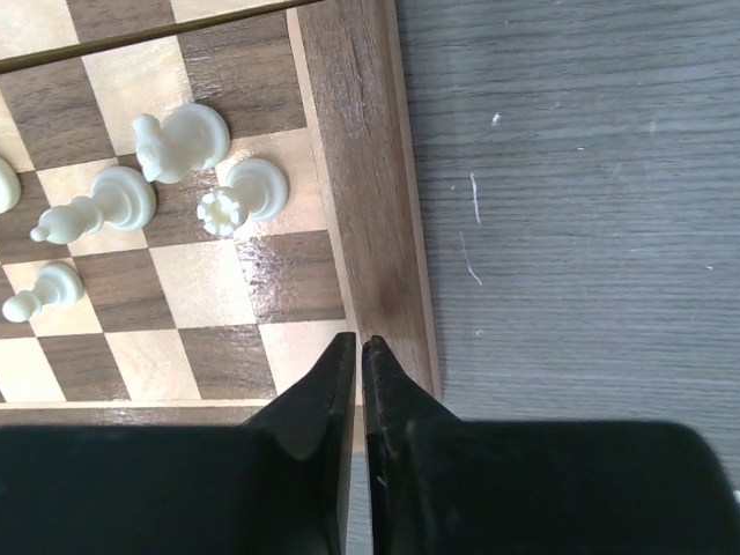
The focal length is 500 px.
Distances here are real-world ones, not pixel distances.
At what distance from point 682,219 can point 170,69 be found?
0.508ft

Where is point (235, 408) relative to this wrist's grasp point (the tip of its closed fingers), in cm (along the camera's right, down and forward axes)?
(-4.5, 2.8, 3.2)

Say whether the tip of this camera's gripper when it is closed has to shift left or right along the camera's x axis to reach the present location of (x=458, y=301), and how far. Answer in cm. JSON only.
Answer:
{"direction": "right", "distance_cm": 3.5}

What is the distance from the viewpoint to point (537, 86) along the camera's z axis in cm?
14.5

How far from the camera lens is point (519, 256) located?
16.5cm

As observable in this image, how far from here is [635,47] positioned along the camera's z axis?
0.448ft

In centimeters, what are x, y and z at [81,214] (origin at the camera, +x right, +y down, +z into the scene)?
(-7.6, -1.7, 13.1)

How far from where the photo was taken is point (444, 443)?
1.39 inches

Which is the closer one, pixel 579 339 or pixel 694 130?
pixel 694 130

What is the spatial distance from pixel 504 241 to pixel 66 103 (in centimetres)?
14.0

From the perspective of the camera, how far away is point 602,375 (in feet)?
0.576

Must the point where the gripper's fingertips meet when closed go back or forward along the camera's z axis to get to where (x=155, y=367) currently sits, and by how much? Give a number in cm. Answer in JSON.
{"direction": "forward", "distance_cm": 3.1}

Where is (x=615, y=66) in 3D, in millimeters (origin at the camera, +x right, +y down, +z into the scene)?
(68, -59, 139)

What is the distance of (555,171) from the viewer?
15.3 centimetres

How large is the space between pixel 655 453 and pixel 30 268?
0.197 meters

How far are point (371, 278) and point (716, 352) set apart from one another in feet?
0.387

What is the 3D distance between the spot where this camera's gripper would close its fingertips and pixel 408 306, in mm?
20

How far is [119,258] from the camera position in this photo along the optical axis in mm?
164

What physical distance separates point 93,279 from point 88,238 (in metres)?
0.015

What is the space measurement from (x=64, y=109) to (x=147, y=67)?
0.032 metres

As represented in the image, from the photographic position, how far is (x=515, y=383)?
0.183 metres

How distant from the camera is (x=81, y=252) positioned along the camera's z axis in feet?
0.545

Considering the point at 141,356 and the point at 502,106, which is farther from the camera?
the point at 141,356

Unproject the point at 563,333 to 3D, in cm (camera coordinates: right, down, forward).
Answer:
(6.7, 1.9, 17.3)
